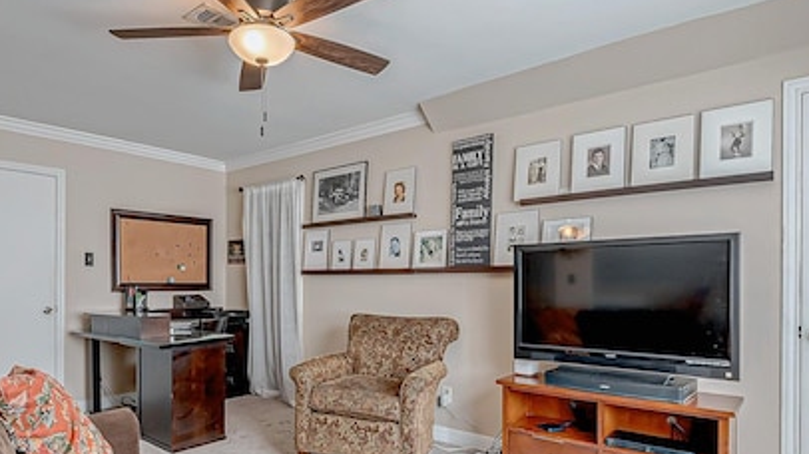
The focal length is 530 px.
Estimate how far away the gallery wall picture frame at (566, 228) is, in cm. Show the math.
Edge pixels: (541, 231), (592, 228)
Actual size ≈ 30.0 cm
Size in the image = √((592 − 541)² + (231 − 228)²) = 51 px
Distance from the camera = focal length × actual size ÷ size in the image = 530 × 30.0 ÷ 51 = 311.8 cm
